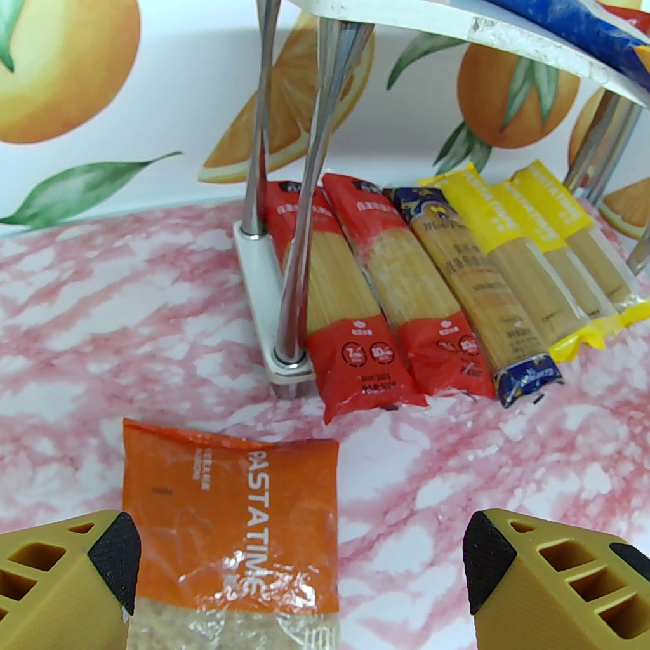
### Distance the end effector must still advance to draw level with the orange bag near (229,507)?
14.2 cm

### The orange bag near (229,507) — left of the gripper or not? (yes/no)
Yes

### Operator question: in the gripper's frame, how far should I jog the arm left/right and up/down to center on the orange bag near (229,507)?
Left 4.0 cm, then down 16.9 cm

